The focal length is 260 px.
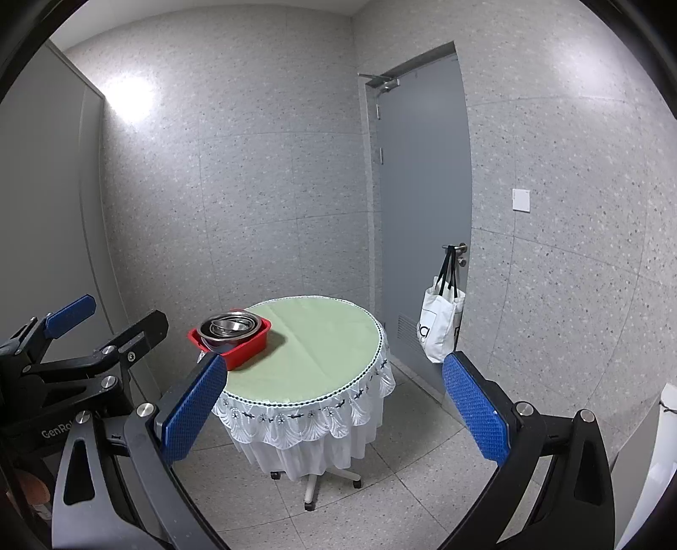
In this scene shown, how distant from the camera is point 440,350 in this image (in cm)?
150.8

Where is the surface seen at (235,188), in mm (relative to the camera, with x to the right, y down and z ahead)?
(-614, -587, 1499)

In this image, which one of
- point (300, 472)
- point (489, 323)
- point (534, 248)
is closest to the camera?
point (300, 472)

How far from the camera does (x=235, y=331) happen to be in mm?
732

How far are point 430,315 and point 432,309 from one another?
43 millimetres

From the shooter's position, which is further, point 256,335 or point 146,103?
point 146,103

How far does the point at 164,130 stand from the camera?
1.165 meters

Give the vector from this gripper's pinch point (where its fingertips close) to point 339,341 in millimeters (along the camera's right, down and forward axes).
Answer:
(20, 151, 688)

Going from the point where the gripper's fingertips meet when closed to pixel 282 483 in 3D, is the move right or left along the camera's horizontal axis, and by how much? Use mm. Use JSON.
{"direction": "left", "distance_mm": 295}

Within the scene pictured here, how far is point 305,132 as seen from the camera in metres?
1.605

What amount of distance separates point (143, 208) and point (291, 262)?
3.534 ft

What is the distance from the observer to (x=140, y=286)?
136.5cm

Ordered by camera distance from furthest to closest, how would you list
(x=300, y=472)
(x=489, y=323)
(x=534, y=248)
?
(x=489, y=323) → (x=534, y=248) → (x=300, y=472)

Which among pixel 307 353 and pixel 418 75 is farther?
pixel 418 75

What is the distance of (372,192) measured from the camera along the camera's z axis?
198.3cm

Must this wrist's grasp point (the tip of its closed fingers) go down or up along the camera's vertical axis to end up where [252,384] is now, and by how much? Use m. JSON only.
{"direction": "down", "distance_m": 0.234}

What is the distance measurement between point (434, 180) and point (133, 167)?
1.850m

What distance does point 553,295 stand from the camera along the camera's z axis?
2.833 feet

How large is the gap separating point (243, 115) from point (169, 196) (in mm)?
691

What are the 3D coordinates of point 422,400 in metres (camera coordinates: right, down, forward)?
(0.662, 0.877, 1.741)

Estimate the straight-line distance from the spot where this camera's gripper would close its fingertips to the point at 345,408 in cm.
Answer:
59.7

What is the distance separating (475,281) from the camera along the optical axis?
1.282 metres

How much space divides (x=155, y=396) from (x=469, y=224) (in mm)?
2440

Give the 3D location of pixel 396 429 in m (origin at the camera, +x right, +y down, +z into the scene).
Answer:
(0.418, 0.980, 1.520)

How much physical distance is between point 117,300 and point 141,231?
0.485 meters

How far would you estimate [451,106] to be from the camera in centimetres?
113.5
